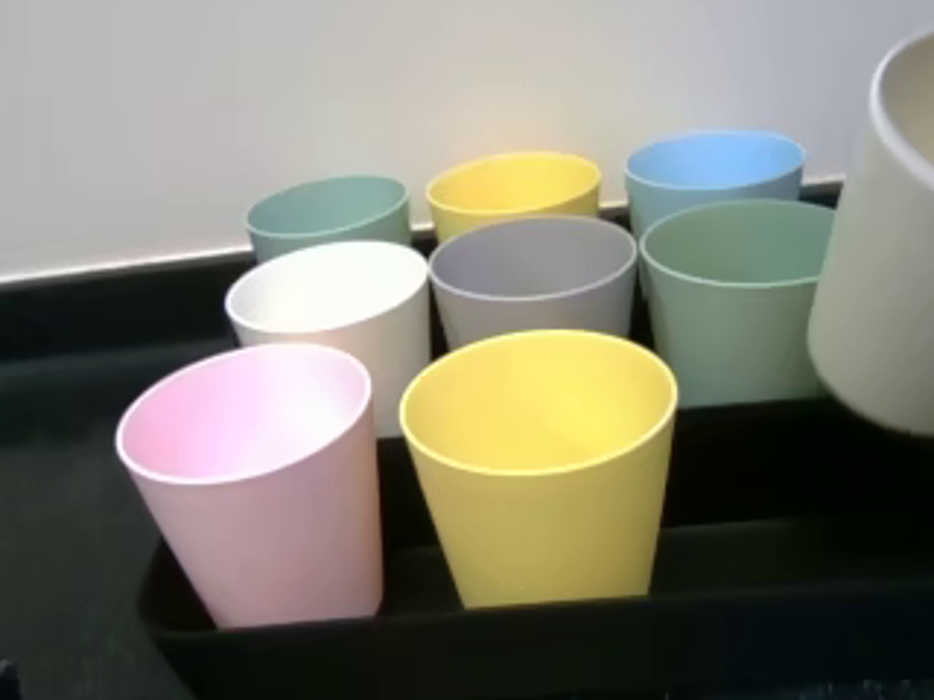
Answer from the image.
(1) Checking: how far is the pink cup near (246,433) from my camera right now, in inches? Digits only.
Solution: 11.6
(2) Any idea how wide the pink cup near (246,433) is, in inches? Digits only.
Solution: 2.5
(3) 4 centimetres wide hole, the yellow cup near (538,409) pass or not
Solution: No
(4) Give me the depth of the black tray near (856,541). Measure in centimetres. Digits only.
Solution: 31.8
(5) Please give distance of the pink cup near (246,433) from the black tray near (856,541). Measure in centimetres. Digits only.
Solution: 20.6
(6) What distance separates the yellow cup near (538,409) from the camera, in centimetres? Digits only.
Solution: 29.1
